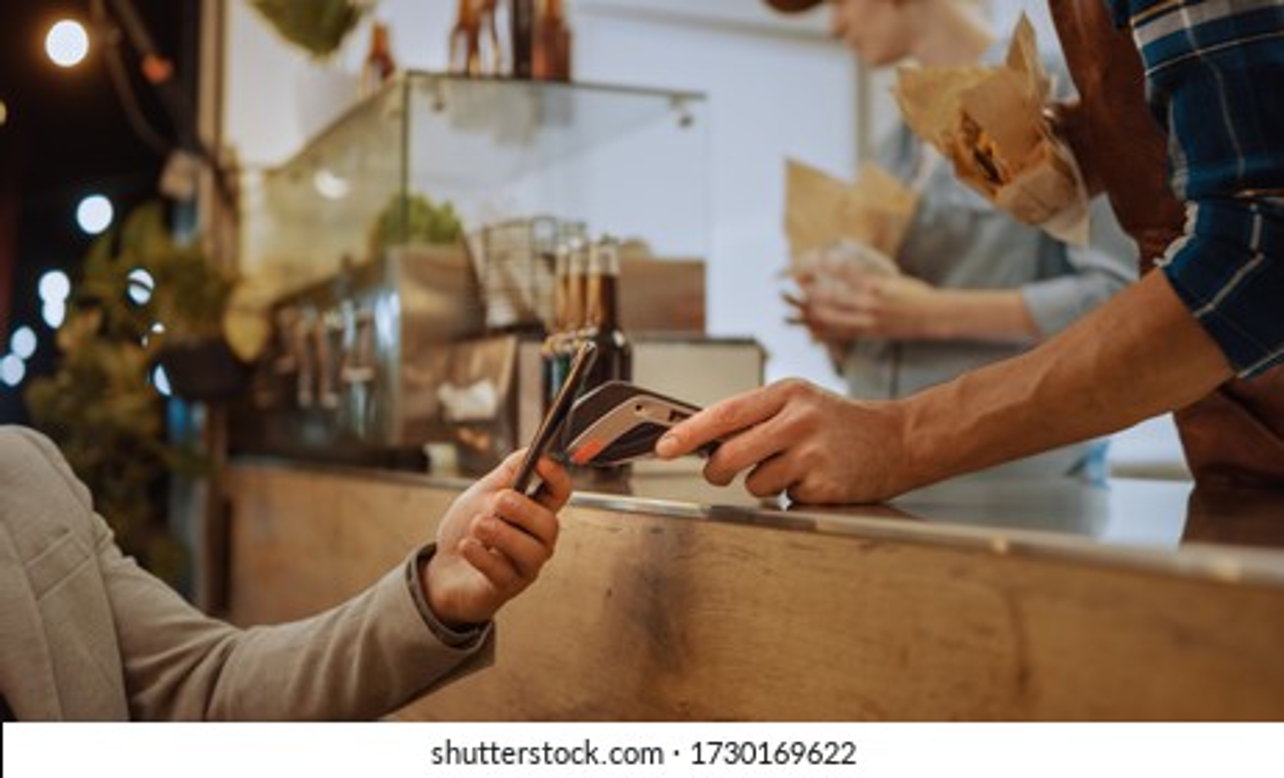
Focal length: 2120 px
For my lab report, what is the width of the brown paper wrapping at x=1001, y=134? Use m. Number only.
0.13
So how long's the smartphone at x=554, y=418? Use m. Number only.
0.14
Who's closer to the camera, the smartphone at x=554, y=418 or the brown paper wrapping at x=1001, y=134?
smartphone
